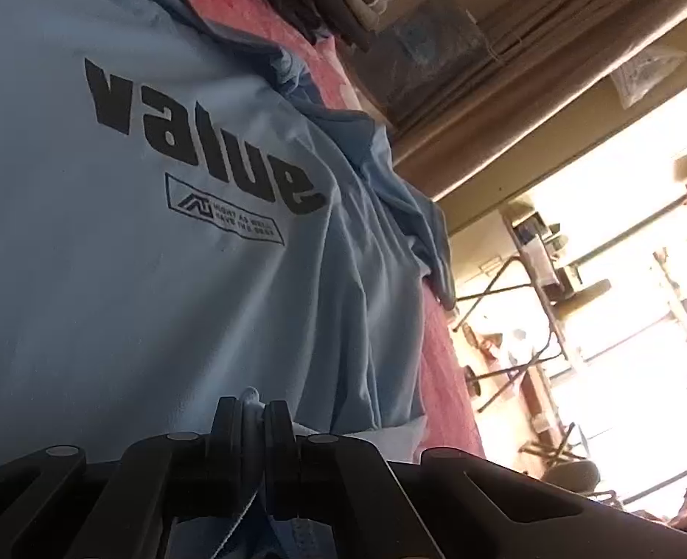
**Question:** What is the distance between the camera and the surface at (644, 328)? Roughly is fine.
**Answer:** 3.0 m

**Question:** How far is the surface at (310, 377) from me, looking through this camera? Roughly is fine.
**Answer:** 0.3 m

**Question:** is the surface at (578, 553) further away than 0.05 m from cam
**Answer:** yep

